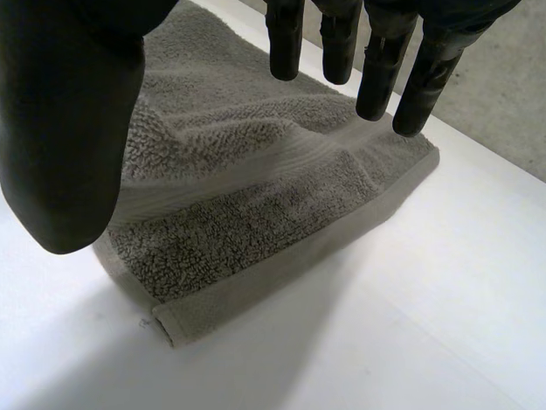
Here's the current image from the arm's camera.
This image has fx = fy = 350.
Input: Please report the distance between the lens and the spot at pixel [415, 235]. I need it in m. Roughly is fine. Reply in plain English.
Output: The camera is separated from the spot at pixel [415, 235] by 0.27 m.
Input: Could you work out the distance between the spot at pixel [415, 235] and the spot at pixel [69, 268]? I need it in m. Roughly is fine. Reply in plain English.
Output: The 3D distance between the spot at pixel [415, 235] and the spot at pixel [69, 268] comes to 0.24 m.
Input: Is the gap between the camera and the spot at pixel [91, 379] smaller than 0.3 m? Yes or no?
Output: Yes
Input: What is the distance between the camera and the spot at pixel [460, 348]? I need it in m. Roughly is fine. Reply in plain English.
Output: The estimated depth of the spot at pixel [460, 348] from the camera is 0.20 m.
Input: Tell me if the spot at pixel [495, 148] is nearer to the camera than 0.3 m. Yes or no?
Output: No
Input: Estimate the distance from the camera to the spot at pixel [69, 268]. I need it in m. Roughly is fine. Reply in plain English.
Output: The range from the camera to the spot at pixel [69, 268] is 0.15 m.
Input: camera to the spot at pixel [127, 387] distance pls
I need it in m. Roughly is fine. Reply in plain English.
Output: From where the picture was taken, the spot at pixel [127, 387] is about 0.13 m away.
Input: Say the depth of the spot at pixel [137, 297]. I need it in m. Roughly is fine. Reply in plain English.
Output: The z-distance from the camera to the spot at pixel [137, 297] is 0.15 m.
